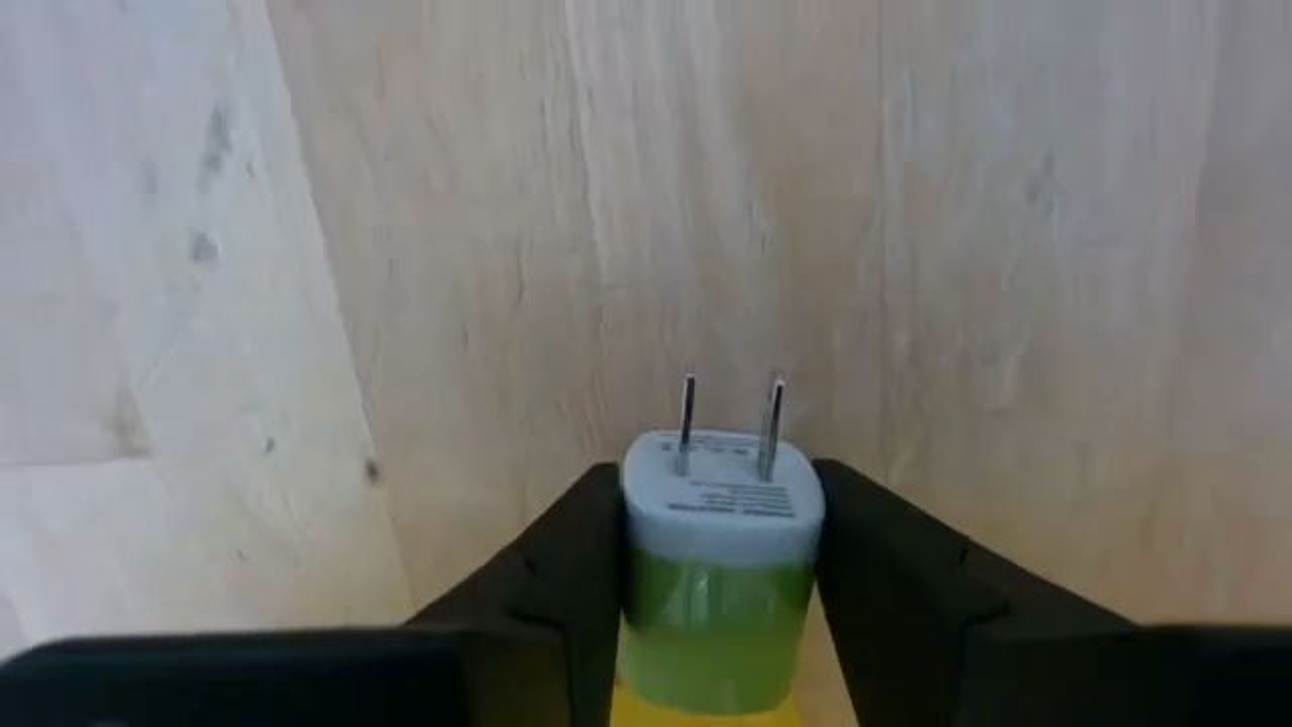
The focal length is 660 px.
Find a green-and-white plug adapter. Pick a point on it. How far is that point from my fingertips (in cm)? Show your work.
Where the fingertips would meet: pixel (712, 484), depth ≈ 11.0 cm
Green-and-white plug adapter: pixel (723, 497), depth ≈ 9.0 cm
Forward = object depth - fingertip depth = 9.0 - 11.0 = -2.0 cm
Right of the fingertips ≈ 0.0 cm
Down from the fingertips ≈ -0.2 cm
Distance = sqrt(forward^2 + right^2 + down^2) = sqrt((-2.0)^2 + 0.0^2 + (-0.2)^2) = 2.0 cm
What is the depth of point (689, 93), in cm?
10.0
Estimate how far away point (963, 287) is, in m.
0.105
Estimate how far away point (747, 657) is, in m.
0.090
